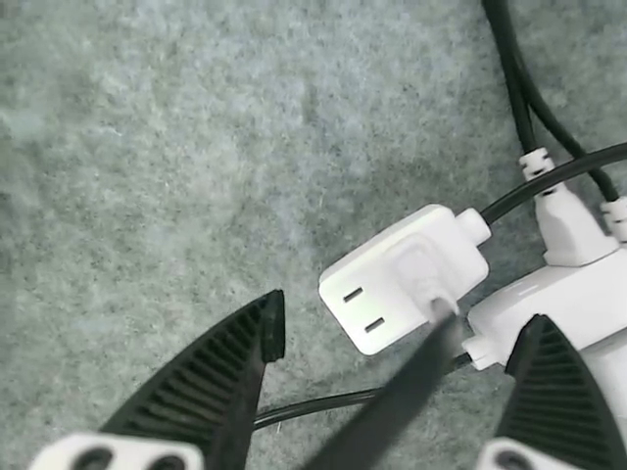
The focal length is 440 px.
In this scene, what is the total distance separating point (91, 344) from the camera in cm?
16.4

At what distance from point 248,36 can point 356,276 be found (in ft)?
0.29

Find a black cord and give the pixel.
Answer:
[509,70]

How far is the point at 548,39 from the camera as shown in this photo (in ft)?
0.49

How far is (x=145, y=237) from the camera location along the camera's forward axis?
0.16m

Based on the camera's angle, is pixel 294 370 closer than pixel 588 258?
No

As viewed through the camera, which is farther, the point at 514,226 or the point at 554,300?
the point at 514,226

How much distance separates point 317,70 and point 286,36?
15mm

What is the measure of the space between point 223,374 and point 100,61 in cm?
11.9

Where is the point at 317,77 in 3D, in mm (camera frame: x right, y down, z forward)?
(-2, -54, 151)

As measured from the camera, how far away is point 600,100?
0.15 metres

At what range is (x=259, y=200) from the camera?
15.6 centimetres

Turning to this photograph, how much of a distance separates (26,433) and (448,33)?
8.36 inches

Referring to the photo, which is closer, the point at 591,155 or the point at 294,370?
the point at 591,155

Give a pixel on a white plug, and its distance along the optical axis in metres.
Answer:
(568, 220), 0.139 metres

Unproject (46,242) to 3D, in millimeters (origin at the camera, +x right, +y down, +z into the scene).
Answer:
(-99, 2, 159)

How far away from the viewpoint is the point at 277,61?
0.492 feet

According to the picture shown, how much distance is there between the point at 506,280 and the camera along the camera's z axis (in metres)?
0.16

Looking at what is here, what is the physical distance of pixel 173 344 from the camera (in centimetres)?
16.4
